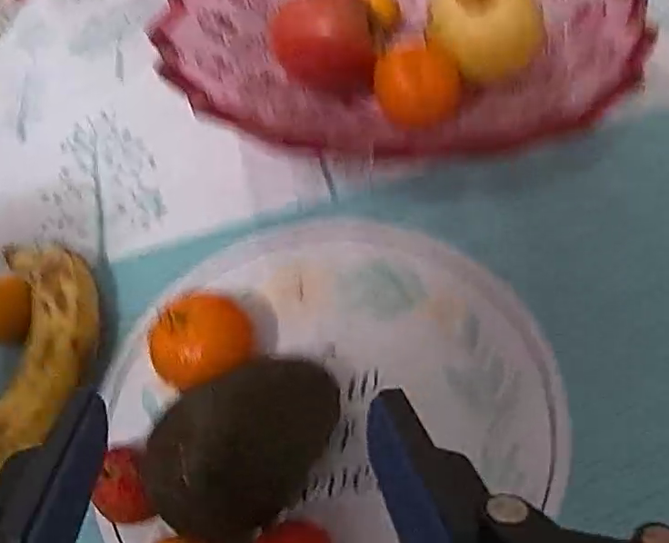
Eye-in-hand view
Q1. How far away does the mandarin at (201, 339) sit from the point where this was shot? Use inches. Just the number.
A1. 8.3

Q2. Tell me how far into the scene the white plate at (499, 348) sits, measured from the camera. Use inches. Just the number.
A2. 9.2

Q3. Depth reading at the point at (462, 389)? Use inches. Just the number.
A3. 8.9

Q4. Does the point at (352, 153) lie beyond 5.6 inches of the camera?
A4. Yes

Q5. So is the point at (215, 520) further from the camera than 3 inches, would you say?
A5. Yes

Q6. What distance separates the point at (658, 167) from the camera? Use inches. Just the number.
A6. 10.7

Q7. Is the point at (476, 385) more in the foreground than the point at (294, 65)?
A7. Yes

